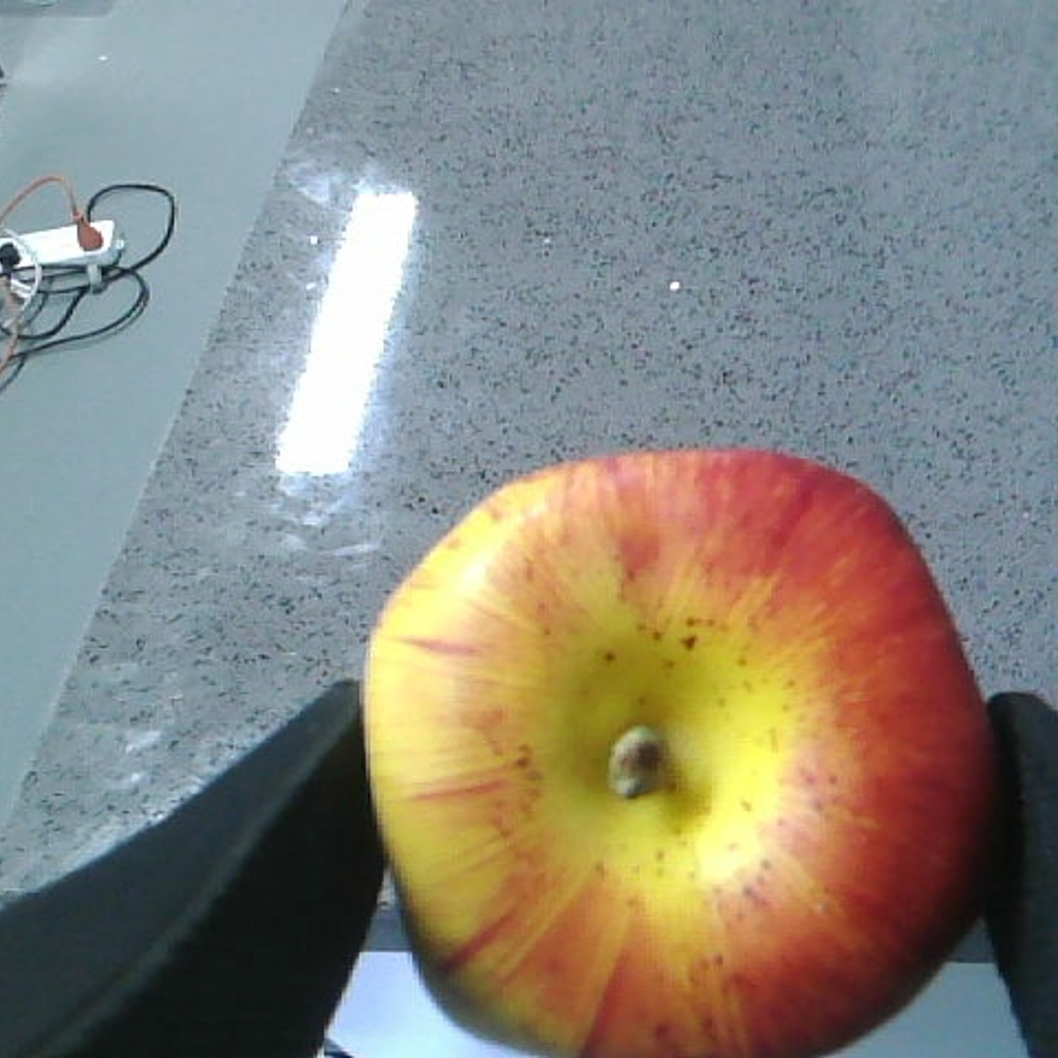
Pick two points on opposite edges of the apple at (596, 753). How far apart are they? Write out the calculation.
Actual size: about 6.0 cm
Endpoints: (369, 753), (992, 753)
Apparent size = 992 - 369 = 623 px
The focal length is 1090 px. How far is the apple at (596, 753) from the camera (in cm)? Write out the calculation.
Depth = focal length * actual size / apparent size = 1090 * 6.0 / 623 = 10.5 cm
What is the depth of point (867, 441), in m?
0.39
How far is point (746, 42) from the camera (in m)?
0.56
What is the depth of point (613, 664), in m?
0.10
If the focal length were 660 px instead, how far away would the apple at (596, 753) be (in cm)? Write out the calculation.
Depth = focal length * actual size / apparent size = 660 * 6.0 / 623 = 6.4 cm
